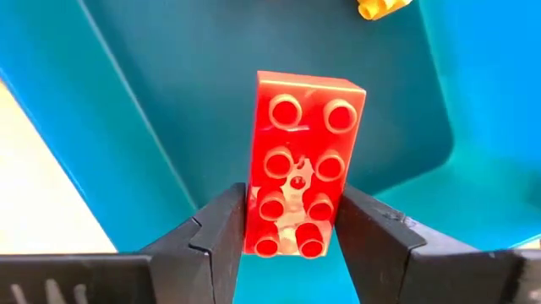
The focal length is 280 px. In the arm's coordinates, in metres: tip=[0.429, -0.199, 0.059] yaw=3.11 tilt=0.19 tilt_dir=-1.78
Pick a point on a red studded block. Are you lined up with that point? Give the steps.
Red studded block: at (305, 160)
Spot straight below the gripper: (295, 198)
Offset right in the image ≈ 0.000 m
Offset up in the image ≈ 0.019 m
Image right, in the arm's axes = (cos(yaw), sin(yaw)) = (cos(3.11), sin(3.11)) = (-1.000, 0.032)
Image up, in the arm's axes = (-sin(yaw), cos(yaw)) = (-0.032, -1.000)
Move = offset right * image right + offset up * image up = 0.000 * (-1.000, 0.032) + 0.019 * (-0.032, -1.000) = (-0.001, -0.019) m
Target = tip + move = (0.429, -0.199) + (-0.001, -0.019) = (0.428, -0.218) m
Length of the move = sqrt((-0.001)^2 + (-0.019)^2) = 0.019 m
Lined up (within 0.02 m)? 0.019 < 0.02, so yes
